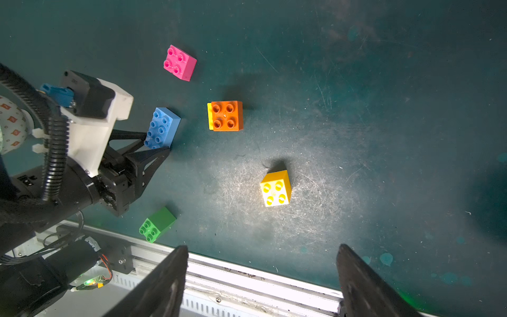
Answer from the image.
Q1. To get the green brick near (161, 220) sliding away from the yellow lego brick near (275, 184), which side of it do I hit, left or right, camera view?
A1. Right.

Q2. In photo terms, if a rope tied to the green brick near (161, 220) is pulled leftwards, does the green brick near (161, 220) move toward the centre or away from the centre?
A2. Away from the centre.

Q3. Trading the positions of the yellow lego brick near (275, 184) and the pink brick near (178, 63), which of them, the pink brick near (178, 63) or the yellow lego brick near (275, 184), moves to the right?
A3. The pink brick.

